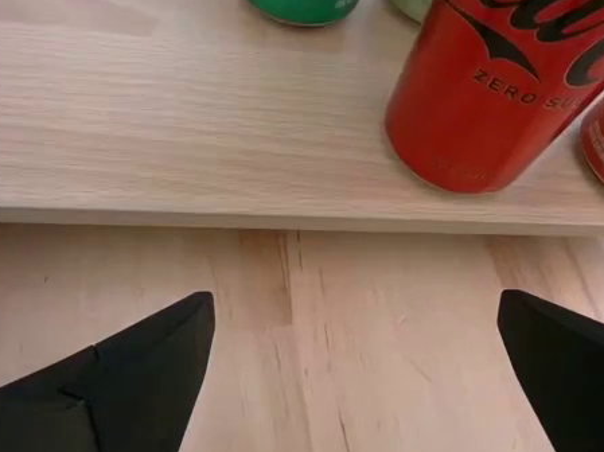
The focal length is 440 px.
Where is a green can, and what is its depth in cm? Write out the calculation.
Position in the image: (299, 6)
Opposite edges: (256, 6), (355, 6)
Apparent size = 355 - 256 = 99 px
True size: about 4.9 cm
Distance = focal length * true size / apparent size = 440 * 4.9 / 99 = 21.8 cm
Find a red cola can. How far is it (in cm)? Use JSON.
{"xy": [522, 47], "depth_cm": 12.2}
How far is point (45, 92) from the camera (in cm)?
17.5
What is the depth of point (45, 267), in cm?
18.5
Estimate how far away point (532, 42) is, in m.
0.120
